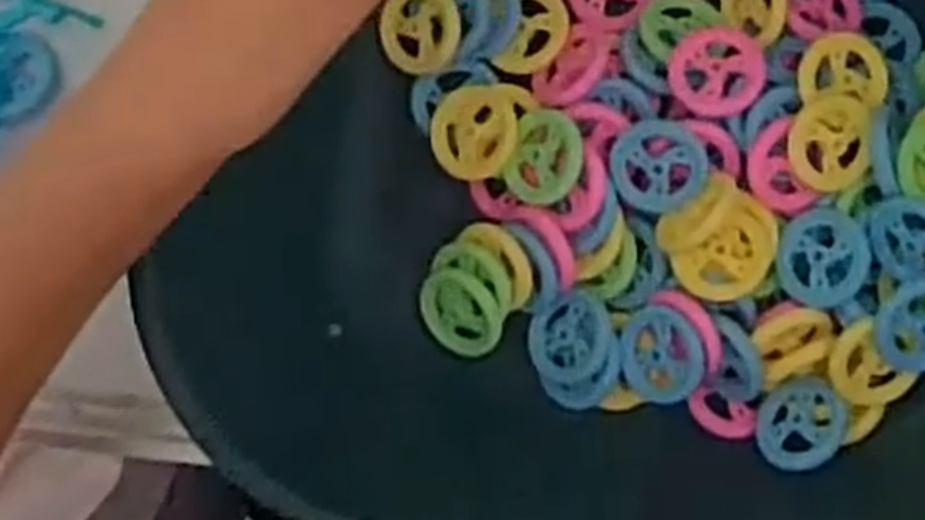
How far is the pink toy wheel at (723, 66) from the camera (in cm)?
37.3
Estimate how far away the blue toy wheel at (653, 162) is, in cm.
36.7
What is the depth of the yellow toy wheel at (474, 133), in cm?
37.9
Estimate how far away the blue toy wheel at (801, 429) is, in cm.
36.6
